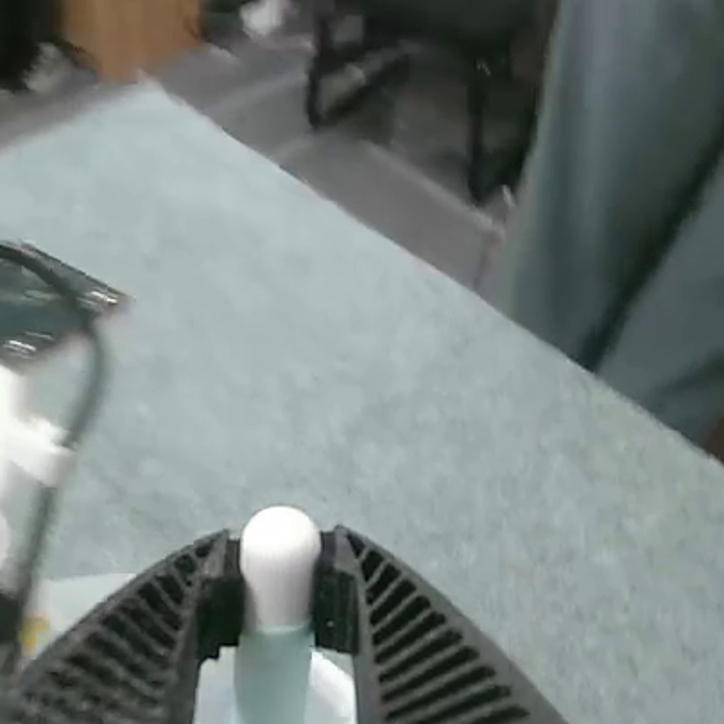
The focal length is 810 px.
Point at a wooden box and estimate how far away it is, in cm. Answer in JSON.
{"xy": [131, 29], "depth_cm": 190.9}
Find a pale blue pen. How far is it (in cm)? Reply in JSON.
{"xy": [266, 699], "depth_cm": 13.5}
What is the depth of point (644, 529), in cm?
46.4
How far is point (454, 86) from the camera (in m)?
1.948
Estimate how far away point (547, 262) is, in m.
0.921
